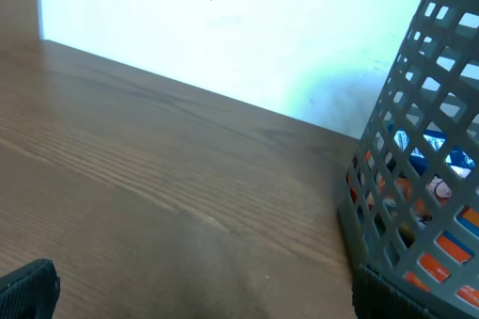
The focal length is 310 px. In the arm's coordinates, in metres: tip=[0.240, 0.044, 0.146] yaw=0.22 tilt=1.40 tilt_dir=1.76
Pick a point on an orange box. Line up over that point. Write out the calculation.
Orange box: at (434, 267)
Spot straight below the gripper: below the image
Offset right in the image: about 0.178 m
Offset up in the image: about 0.075 m
Image right, in the arm's axes = (cos(yaw), sin(yaw)) = (cos(0.22), sin(0.22)) = (0.976, 0.218)
Image up, in the arm's axes = (-sin(yaw), cos(yaw)) = (-0.218, 0.976)
Move = offset right * image right + offset up * image up = 0.178 * (0.976, 0.218) + 0.075 * (-0.218, 0.976) = (0.157, 0.112) m
Goal = tip + move = (0.240, 0.044) + (0.157, 0.112) = (0.397, 0.156) m
Length of the move = sqrt(0.157^2 + 0.112^2) = 0.193 m
Lined up before moving (within 0.02 m)? 0.193 >= 0.02, so no
